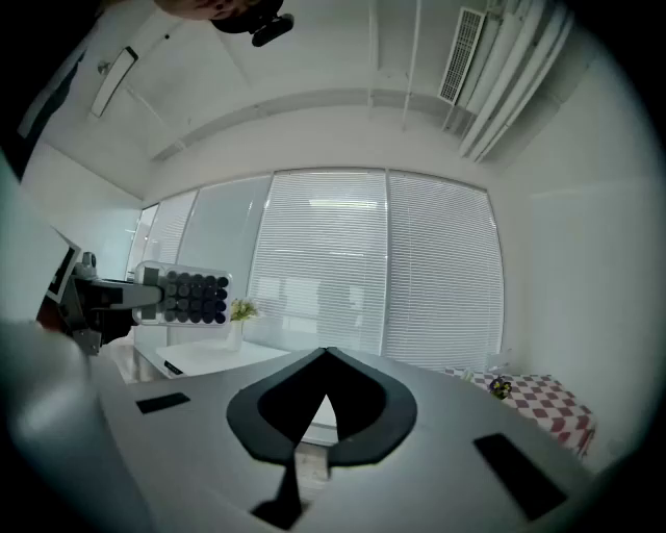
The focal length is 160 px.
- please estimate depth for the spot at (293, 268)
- 1.134 m
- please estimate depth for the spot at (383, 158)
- 1.163 m
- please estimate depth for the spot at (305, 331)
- 1.051 m
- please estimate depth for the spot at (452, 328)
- 0.913 m
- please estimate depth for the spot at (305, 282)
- 1.106 m
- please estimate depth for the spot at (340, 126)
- 1.284 m
